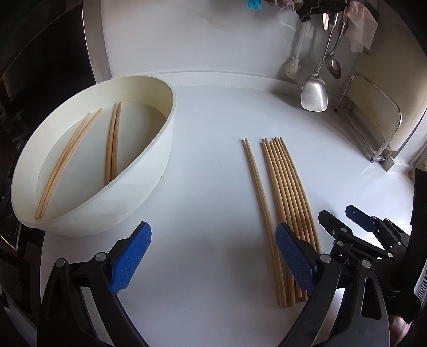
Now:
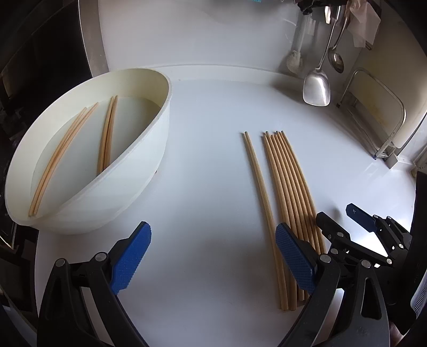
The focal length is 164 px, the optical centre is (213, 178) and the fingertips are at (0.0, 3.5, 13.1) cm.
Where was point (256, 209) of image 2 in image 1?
[255, 211]
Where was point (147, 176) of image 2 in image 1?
[153, 182]
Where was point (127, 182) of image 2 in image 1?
[135, 187]
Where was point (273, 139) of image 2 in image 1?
[272, 145]
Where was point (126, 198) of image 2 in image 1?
[134, 202]
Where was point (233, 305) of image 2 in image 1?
[233, 301]
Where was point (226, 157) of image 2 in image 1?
[227, 163]
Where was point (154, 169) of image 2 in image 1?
[160, 175]
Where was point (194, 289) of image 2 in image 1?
[194, 286]
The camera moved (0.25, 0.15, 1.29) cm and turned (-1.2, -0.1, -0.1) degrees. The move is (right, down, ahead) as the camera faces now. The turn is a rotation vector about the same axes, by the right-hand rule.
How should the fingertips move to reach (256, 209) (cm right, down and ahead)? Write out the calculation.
Same point in image 1: (255, 211)
Lens distortion: small
Corrected for the turn = (255, 211) rotated by (1.2, 0.1, 0.1) degrees = (255, 208)
Disparity in x = 255 − 256 = -1 px, too small to triangulate
Depth by eye ≈ 17.4 cm
Right of the camera ≈ 4.7 cm
Down from the camera ≈ 3.4 cm
Offset = (right, down, depth) − fingertips = (4.7, 3.4, 17.4) − (0.0, 3.5, 13.1) = (4.7, -0.1, 4.3) cm
Would the fingertips close on that exact spot? no
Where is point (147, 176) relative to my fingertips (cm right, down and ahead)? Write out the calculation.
Same point in image 1: (153, 182)
Lens distortion: small
Corrected for the turn = (153, 182) rotated by (1.2, 0.1, 0.1) degrees = (153, 178)
Disparity in x = 153 − 147 = 6 px, too small to triangulate
Depth by eye ≈ 15.6 cm
Right of the camera ≈ -6.6 cm
Down from the camera ≈ -0.2 cm
Offset = (right, down, depth) − fingertips = (-6.6, -0.2, 15.6) − (0.0, 3.5, 13.1) = (-6.6, -3.7, 2.5) cm
Would the fingertips close on that exact spot? no
